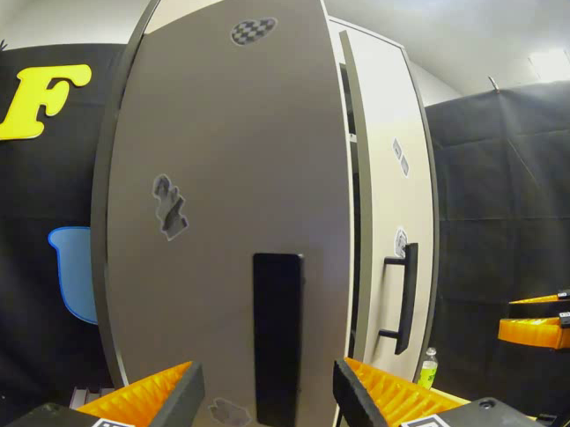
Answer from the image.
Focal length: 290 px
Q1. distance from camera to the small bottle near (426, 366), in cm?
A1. About 69.1 cm from the camera.

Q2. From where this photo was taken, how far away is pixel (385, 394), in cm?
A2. The camera is 9.1 cm from pixel (385, 394).

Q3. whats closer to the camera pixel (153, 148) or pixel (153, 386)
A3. It's pixel (153, 386).

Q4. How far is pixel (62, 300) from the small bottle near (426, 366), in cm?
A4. Roughly 117.3 cm.

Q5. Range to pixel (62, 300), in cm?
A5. 62.1 cm.

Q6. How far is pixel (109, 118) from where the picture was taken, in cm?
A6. The depth is 30.8 cm.

